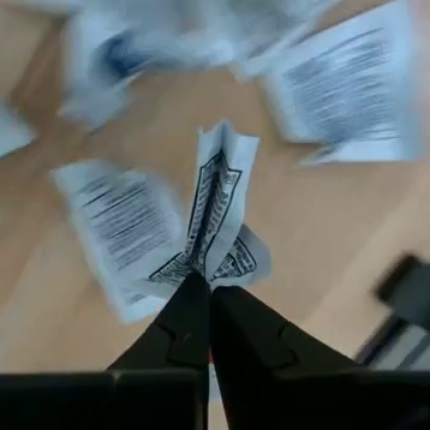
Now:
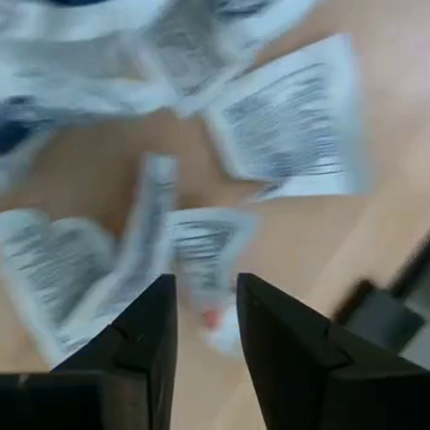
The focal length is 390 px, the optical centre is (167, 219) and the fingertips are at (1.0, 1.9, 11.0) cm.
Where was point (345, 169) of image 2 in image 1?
[399, 136]
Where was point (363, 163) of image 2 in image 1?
[417, 131]
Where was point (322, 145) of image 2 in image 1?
[378, 112]
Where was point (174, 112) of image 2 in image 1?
[235, 74]
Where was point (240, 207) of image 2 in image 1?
[295, 169]
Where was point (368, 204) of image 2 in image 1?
[417, 175]
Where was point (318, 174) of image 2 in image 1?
[373, 140]
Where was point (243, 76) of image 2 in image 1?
[306, 39]
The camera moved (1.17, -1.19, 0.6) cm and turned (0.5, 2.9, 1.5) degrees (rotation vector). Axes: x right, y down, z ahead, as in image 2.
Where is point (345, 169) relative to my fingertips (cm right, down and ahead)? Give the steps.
In image 1: (399, 136)
Lens distortion: small
With the camera's turn undone = (399, 136) rotated by (-0.5, -2.9, -1.5) degrees = (371, 136)
Parallax in y = 136 - 169 = -33 px
Pixels from centre = 136 - 219 = -83 px
Depth = (focal length × move down - pixels from centre × move ahead) / parallax = (390 × (-1.19) - (-83) × 0.6) / (-33) = (-464.1 - (-49.8)) / (-33) = -414.3 / (-33) = 12.6 cm
Right of the camera = (x - centre x) × depth / focal length = (345 - 167) × 12.6 / 390 = 5.8 cm
Down from the camera = (y - centre y) × depth / focal length = (169 - 219) × 12.6 / 390 = -1.6 cm
Offset = (right, down, depth) - fingertips = (5.8, -1.6, 12.6) - (1.0, 1.9, 11.0) = (4.8, -3.5, 1.6) cm
Between the fingers? no
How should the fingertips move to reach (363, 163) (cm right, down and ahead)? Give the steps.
In image 1: (417, 131)
Lens distortion: small
With the camera's turn undone = (417, 131) rotated by (-0.5, -2.9, -1.5) degrees = (387, 131)
Parallax in y = 131 - 163 = -32 px
Pixels from centre = 131 - 219 = -88 px
Depth = (focal length × move down - pixels from centre × move ahead) / parallax = (390 × (-1.19) - (-88) × 0.6) / (-32) = (-464.1 - (-52.8)) / (-32) = -411.3 / (-32) = 12.9 cm
Right of the camera = (x - centre x) × depth / focal length = (363 - 167) × 12.9 / 390 = 6.5 cm
Down from the camera = (y - centre y) × depth / focal length = (163 - 219) × 12.9 / 390 = -1.9 cm
Offset = (right, down, depth) - fingertips = (6.5, -1.9, 12.9) - (1.0, 1.9, 11.0) = (5.5, -3.8, 1.9) cm
Between the fingers? no
